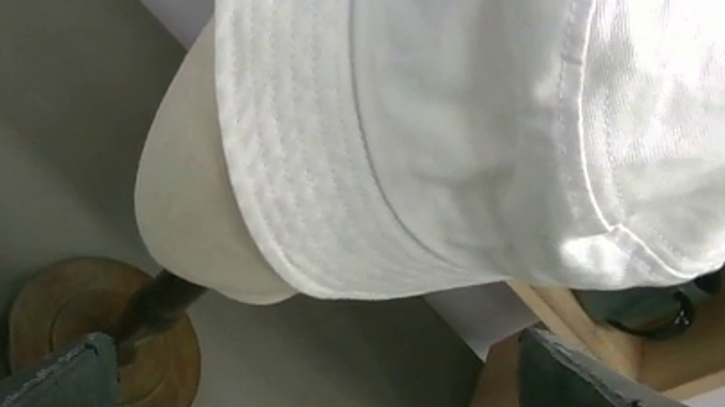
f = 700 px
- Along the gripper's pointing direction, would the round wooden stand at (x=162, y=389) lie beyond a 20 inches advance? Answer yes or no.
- No.
